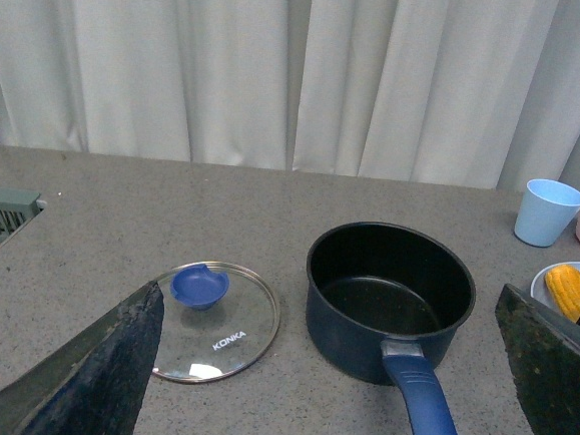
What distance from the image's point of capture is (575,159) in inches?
28.76

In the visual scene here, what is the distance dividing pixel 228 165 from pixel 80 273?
1.140 feet

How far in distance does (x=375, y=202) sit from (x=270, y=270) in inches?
9.92

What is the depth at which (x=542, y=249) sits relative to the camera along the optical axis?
600mm

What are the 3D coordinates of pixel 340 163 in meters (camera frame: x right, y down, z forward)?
(0.094, -0.100, 0.752)

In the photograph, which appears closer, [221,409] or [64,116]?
[221,409]

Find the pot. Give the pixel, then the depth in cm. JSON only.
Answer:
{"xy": [392, 293], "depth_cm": 48.5}

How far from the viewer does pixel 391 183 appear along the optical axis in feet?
2.43

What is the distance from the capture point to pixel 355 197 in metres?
0.69

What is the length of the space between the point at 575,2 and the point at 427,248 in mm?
472

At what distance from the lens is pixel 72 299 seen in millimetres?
457

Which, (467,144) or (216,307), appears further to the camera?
(467,144)

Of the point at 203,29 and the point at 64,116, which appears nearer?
the point at 203,29

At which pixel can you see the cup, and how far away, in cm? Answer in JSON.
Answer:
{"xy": [548, 211], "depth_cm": 56.5}

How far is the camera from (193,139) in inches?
29.82

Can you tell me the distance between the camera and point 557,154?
0.71m

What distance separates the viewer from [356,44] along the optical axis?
63.6 centimetres

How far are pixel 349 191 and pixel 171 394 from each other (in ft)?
1.49

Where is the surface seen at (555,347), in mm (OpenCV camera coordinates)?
(53, 26, 78)
